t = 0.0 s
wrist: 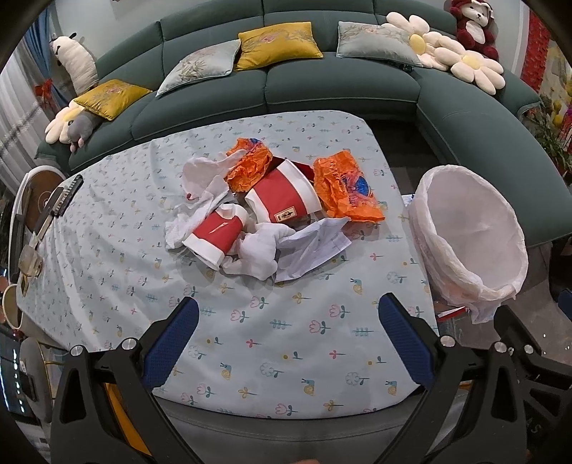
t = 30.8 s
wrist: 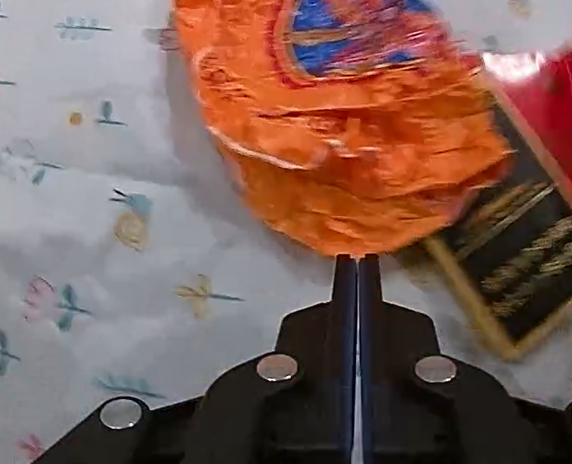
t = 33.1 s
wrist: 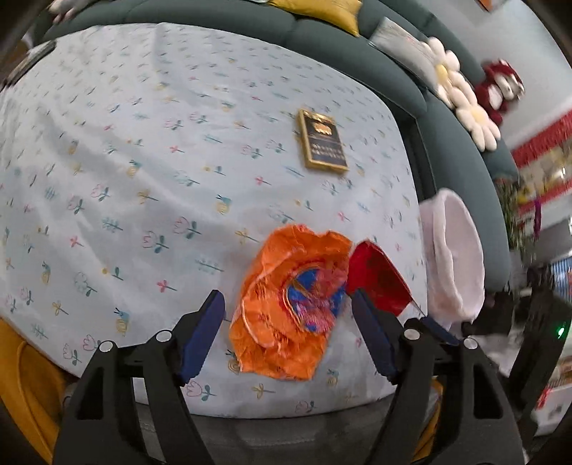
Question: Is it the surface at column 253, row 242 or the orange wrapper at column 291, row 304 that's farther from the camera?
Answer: The surface at column 253, row 242 is further away.

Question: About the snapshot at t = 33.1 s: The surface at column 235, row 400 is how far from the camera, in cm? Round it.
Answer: It's roughly 14 cm from the lens.

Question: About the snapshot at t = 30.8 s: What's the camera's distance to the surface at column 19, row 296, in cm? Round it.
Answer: It's roughly 16 cm from the lens.

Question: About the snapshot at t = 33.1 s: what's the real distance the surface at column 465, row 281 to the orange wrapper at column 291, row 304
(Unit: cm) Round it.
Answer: About 46 cm, straight-line.

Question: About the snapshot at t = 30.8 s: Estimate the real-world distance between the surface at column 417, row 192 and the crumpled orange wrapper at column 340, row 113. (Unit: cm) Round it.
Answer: Straight line: 4 cm.

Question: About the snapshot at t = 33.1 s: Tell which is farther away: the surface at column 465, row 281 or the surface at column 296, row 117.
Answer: The surface at column 465, row 281, I'd say.

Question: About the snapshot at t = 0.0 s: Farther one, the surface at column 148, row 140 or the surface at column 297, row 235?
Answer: It's the surface at column 148, row 140.

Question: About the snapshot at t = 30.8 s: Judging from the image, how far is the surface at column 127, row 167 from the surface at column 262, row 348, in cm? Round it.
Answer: Looks like 8 cm.

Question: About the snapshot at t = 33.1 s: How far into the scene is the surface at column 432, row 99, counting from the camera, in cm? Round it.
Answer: About 84 cm.

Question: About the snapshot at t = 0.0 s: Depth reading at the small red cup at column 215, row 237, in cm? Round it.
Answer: 27 cm, roughly.

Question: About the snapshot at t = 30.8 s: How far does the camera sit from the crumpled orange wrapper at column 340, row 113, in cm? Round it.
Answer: About 16 cm.

